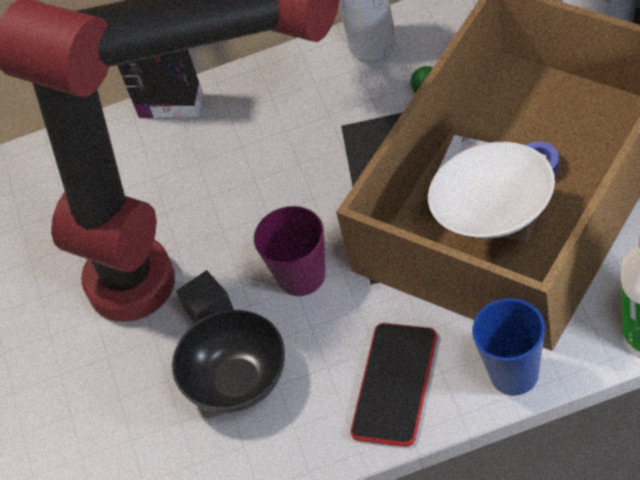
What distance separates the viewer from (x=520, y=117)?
78.07 inches

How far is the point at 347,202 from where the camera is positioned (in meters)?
1.805

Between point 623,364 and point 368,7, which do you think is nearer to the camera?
point 623,364

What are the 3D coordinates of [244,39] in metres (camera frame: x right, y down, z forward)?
(-0.156, -0.413, 3.319)

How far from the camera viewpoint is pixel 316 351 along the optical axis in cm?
184.1

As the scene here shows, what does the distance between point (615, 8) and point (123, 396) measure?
770mm

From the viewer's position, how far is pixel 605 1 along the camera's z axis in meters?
1.992

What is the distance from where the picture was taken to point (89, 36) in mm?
1620

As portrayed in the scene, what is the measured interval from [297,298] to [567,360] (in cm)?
32.5

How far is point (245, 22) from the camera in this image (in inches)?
67.71

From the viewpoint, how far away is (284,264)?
181.4 cm

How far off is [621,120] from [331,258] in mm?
392

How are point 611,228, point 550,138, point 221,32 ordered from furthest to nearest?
point 550,138, point 611,228, point 221,32

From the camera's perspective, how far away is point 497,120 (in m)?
1.986

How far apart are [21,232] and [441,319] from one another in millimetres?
551

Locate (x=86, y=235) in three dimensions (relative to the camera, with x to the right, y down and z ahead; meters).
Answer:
(-0.262, -0.005, 1.804)
